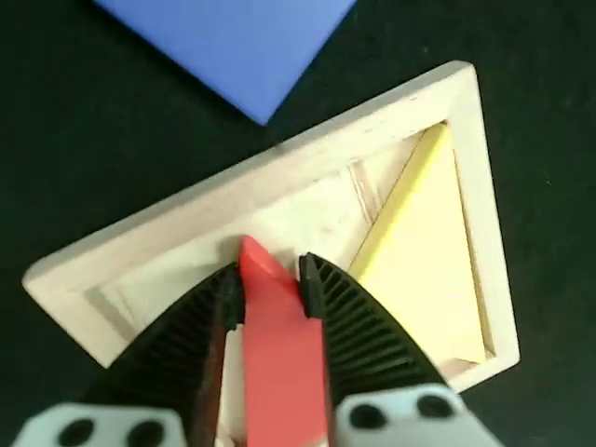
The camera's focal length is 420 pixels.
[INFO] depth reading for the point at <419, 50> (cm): 11.5
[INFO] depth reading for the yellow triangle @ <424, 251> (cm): 14.3
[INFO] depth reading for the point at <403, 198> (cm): 13.1
